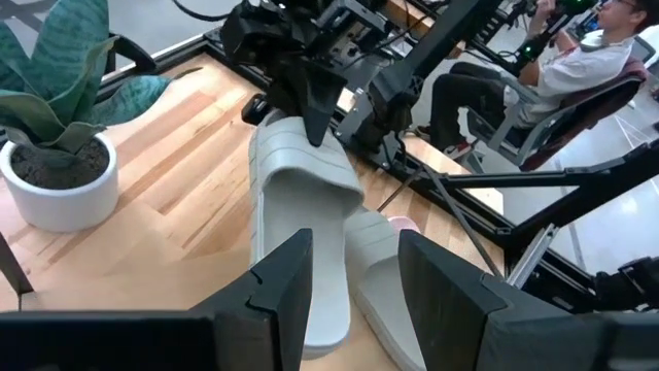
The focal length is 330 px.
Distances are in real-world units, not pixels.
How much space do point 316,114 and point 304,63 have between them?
0.051 meters

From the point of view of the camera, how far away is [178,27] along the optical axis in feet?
7.108

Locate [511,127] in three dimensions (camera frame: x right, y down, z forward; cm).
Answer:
(99.2, -33.6, 183.1)

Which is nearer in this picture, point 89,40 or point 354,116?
point 89,40

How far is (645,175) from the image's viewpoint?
1.618ft

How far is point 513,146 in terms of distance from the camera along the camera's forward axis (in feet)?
6.245

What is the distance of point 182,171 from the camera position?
47.3cm

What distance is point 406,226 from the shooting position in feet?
1.840

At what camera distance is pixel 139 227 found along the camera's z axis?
40.3cm

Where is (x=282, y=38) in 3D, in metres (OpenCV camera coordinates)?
(-0.046, -0.139, 0.309)

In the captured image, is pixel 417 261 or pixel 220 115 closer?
pixel 417 261

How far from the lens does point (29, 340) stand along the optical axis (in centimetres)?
3.3

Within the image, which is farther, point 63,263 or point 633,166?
point 633,166

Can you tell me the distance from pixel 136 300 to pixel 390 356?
0.275 meters

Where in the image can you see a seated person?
(587,52)

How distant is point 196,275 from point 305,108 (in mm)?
209

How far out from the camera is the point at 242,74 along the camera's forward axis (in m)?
0.657

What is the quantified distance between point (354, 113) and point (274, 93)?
339 mm
